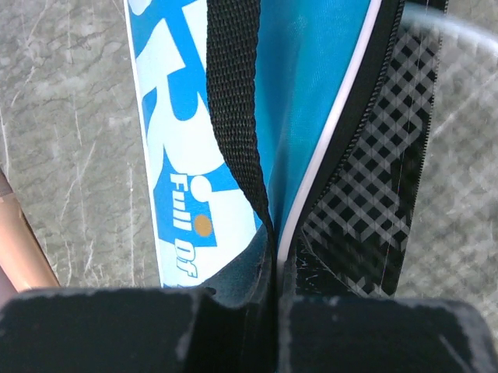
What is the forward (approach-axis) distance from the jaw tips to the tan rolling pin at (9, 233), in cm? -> 9
